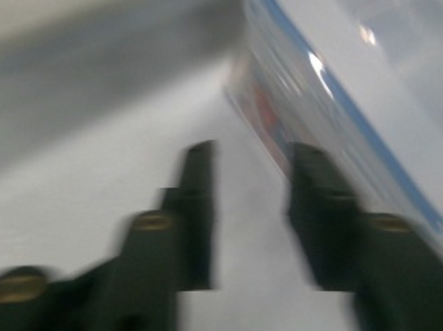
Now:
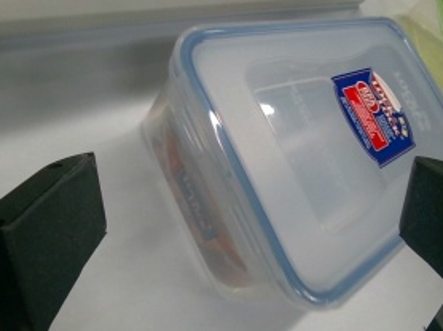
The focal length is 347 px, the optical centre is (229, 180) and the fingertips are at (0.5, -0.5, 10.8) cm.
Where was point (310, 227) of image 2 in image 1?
out of view
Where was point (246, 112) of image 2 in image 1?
[343, 36]
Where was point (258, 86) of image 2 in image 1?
[353, 5]
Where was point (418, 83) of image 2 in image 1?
out of view
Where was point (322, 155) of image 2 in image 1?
out of view
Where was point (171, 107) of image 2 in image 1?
[255, 53]
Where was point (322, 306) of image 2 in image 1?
out of view
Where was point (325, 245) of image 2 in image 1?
out of view
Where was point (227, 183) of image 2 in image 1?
[334, 122]
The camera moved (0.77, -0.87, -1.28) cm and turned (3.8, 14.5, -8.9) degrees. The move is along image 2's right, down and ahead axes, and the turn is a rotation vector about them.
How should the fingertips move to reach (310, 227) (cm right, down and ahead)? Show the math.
Match in image 1: out of view, so can't triangulate
Depth ≈ 13.5 cm
Right of the camera = (x − centre x) × depth / focal length = (310 − 229) × 13.5 / 347 = 3.2 cm
Down from the camera = (y − centre y) × depth / focal length = (227 − 180) × 13.5 / 347 = 1.8 cm
Offset = (right, down, depth) − fingertips = (3.2, 1.8, 13.5) − (0.5, -0.5, 10.8) = (2.7, 2.3, 2.7) cm
Between the fingers? no
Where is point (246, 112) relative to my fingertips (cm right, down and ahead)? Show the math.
Match in image 1: (343, 36)
Lens distortion: small
Without the rotation = (343, 36) rotated by (-3.8, -14.5, 8.9) degrees = (267, 80)
Shift in y = 80 − 112 = -32 px
Pixels from centre = 80 − 180 = -100 px
Depth = (focal length × move down − pixels from centre × move ahead) / shift = (347 × (-0.87) − (-100) × (-1.28)) / (-32) = (-301.89 − 128) / (-32) = -429.89 / (-32) = 13.4 cm
Right of the camera = (x − centre x) × depth / focal length = (246 − 229) × 13.4 / 347 = 0.7 cm
Down from the camera = (y − centre y) × depth / focal length = (112 − 180) × 13.4 / 347 = -2.6 cm
Offset = (right, down, depth) − fingertips = (0.7, -2.6, 13.4) − (0.5, -0.5, 10.8) = (0.2, -2.1, 2.6) cm
Between the fingers? no
